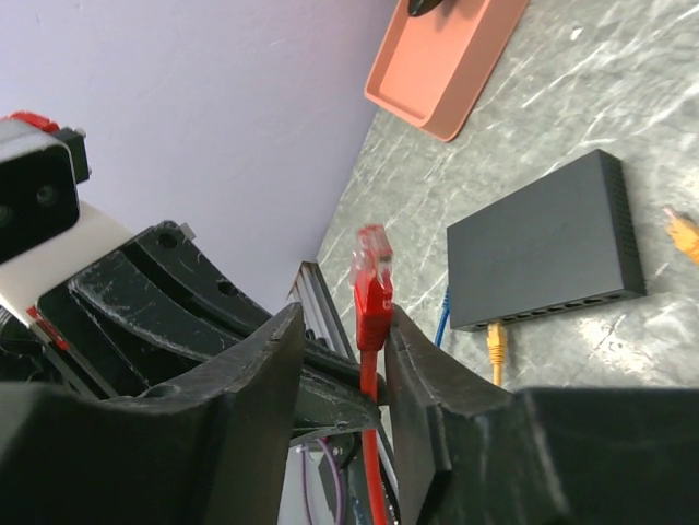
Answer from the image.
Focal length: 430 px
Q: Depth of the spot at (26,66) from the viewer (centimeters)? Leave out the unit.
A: 56.0
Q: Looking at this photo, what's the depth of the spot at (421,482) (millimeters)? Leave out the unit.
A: 61
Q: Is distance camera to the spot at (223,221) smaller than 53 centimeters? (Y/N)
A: N.
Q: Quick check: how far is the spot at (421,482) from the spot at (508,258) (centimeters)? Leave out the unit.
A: 30.3
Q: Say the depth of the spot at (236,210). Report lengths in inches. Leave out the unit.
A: 29.3
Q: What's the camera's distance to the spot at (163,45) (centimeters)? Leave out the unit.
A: 59.0
